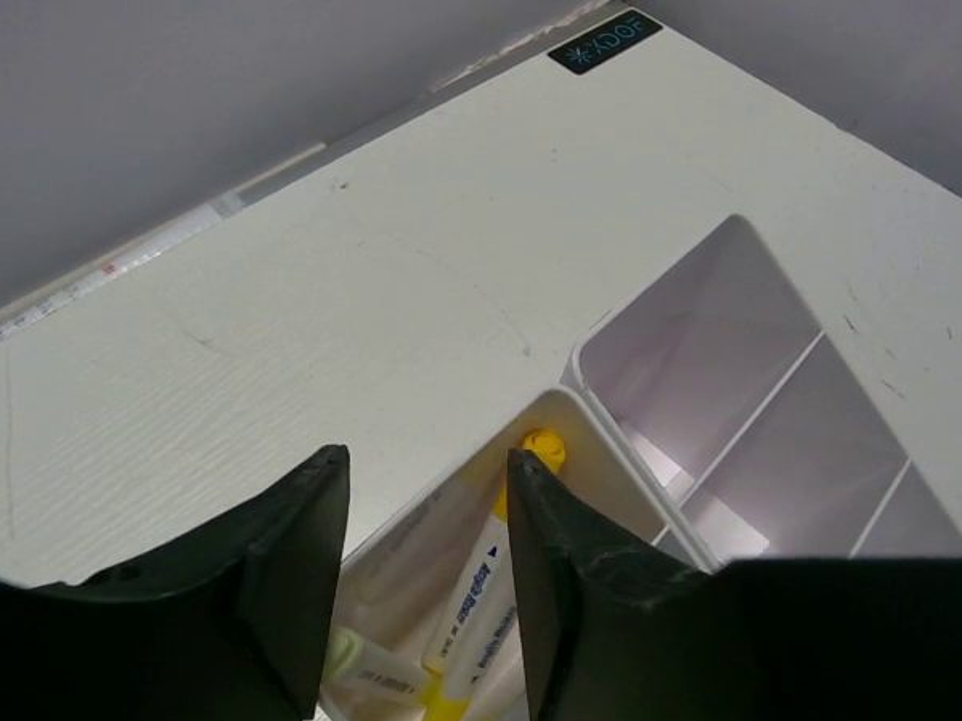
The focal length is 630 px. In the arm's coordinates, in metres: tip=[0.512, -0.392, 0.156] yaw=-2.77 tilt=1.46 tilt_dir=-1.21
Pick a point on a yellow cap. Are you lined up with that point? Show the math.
Yellow cap: pixel (445, 713)
Spot straight below the gripper: (425, 471)
Offset right in the image ~ 0.014 m
Offset up in the image ~ -0.043 m
Image right, in the arm's axes = (cos(yaw), sin(yaw)) = (cos(-2.77), sin(-2.77)) = (-0.932, -0.363)
Image up, in the arm's axes = (-sin(yaw), cos(yaw)) = (0.363, -0.932)
Move = offset right * image right + offset up * image up = 0.014 * (-0.932, -0.363) + (-0.043) * (0.363, -0.932) = (-0.029, 0.035) m
Goal = tip + move = (0.512, -0.392) + (-0.029, 0.035) = (0.483, -0.357) m
Length of the move = sqrt((-0.029)**2 + 0.035**2) = 0.045 m
Lined up (within 0.02 m)? 0.045 >= 0.02, so no
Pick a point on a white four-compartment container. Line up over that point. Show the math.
White four-compartment container: pixel (720, 378)
Spot straight below the gripper: (425, 471)
Offset right in the image ~ 0.122 m
Offset up in the image ~ 0.076 m
Image right, in the arm's axes = (cos(yaw), sin(yaw)) = (cos(-2.77), sin(-2.77)) = (-0.932, -0.363)
Image up, in the arm's axes = (-sin(yaw), cos(yaw)) = (0.363, -0.932)
Move = offset right * image right + offset up * image up = 0.122 * (-0.932, -0.363) + 0.076 * (0.363, -0.932) = (-0.086, -0.115) m
Goal = tip + move = (0.512, -0.392) + (-0.086, -0.115) = (0.426, -0.507) m
Length of the move = sqrt((-0.086)**2 + (-0.115)**2) = 0.144 m
Lined up before the move (within 0.02 m)? 0.144 >= 0.02, so no
